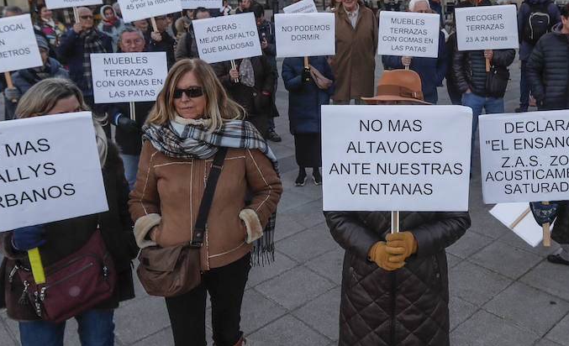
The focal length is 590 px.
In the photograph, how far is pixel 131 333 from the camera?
14.7 ft

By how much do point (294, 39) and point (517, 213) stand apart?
4027mm

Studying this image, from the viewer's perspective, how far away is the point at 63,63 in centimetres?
848

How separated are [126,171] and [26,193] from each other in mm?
4147

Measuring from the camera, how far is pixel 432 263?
2.77 m

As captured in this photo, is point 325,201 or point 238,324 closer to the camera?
point 325,201

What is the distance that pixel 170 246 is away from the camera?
2953 mm

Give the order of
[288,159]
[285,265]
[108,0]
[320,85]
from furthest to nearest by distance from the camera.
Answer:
[108,0], [288,159], [320,85], [285,265]

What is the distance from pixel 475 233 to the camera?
18.7 feet

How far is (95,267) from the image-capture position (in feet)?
9.98

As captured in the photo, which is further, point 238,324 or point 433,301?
point 238,324

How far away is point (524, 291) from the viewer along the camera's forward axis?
14.9 ft

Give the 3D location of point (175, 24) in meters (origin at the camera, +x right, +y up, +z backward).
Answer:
(-1.86, 2.62, -10.81)

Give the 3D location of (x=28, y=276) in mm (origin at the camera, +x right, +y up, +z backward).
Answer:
(-1163, -483, -2952)

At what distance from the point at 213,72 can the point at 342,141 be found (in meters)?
0.89

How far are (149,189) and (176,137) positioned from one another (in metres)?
0.32

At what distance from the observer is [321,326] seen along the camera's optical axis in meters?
4.33

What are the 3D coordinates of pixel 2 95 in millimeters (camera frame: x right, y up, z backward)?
(-5055, 1420, -11694)

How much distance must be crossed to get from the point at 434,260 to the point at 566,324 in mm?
1941

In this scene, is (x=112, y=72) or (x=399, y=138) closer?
(x=399, y=138)

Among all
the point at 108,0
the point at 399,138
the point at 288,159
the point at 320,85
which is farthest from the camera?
the point at 108,0

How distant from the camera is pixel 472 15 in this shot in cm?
639

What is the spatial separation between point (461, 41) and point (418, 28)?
520 millimetres
